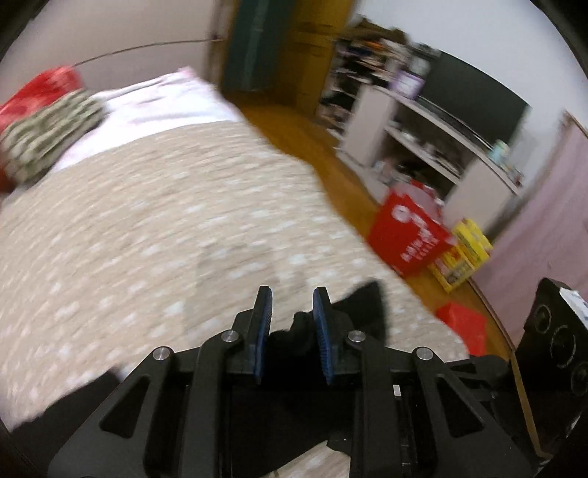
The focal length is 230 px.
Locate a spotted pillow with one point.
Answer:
[48,143]

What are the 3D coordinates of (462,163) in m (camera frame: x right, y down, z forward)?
(1.083, -0.491, 1.074)

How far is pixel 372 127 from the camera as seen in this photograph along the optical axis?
1.340 meters

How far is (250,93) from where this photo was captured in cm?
262.6

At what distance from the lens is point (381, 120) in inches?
49.57

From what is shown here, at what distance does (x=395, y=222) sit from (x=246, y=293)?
3.007 ft

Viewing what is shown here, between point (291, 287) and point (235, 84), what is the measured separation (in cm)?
313.5

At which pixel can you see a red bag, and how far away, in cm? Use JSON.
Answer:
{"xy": [408, 235], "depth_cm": 93.3}

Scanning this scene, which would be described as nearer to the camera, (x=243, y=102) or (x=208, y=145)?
(x=208, y=145)

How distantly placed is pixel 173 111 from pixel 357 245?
65.9cm

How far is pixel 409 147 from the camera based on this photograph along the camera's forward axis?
1.106m

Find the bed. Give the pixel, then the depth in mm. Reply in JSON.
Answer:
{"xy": [165, 228], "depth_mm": 291}

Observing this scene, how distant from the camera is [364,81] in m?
1.348

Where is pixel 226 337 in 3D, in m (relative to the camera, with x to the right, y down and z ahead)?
(-0.023, 0.035, 0.075)

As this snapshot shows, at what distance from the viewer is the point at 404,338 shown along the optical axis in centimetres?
26.5

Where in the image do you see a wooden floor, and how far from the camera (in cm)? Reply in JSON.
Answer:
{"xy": [331, 154], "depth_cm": 176.5}

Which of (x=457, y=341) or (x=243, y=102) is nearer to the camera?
(x=457, y=341)

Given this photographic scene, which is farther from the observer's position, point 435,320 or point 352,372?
point 435,320

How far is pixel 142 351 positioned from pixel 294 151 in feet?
5.583

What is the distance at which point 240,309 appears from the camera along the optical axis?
24.4cm

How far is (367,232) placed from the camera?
122.0 centimetres
